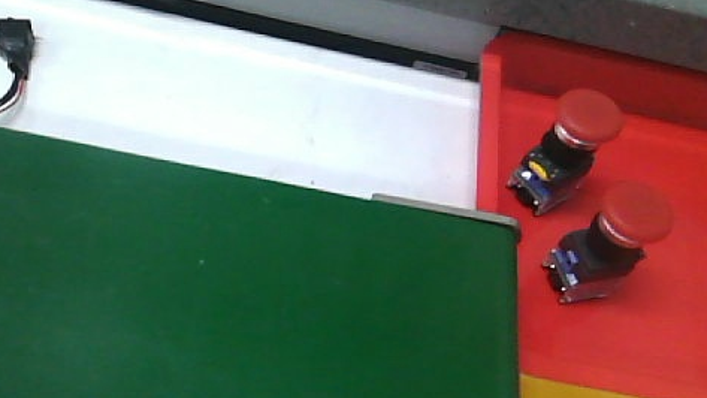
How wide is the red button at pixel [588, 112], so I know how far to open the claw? approx. 4 cm
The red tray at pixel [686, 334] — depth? approx. 44 cm
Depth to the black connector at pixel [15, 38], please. approx. 46 cm
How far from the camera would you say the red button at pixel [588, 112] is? approx. 41 cm
